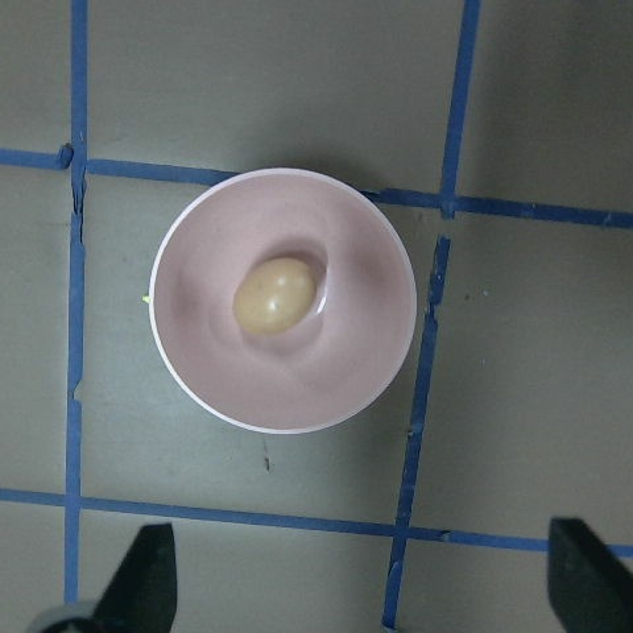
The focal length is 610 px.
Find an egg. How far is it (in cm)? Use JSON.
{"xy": [274, 296], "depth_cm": 38.5}
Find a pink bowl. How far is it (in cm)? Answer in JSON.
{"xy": [296, 381], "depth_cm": 39.4}
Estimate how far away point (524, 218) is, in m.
0.395
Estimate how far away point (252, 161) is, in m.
0.387
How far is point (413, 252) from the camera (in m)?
0.400
